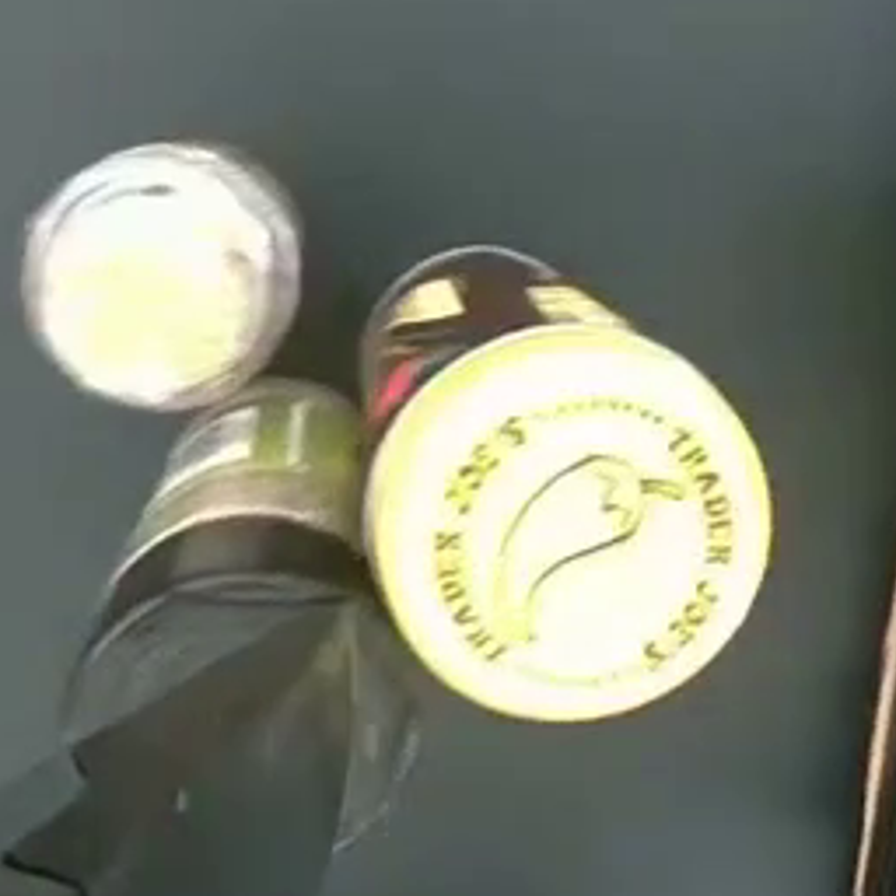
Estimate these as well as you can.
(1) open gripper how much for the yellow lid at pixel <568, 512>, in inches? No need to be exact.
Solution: It measures about 2 in.
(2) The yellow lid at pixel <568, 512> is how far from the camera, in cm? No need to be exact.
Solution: Estimated at 13 cm.
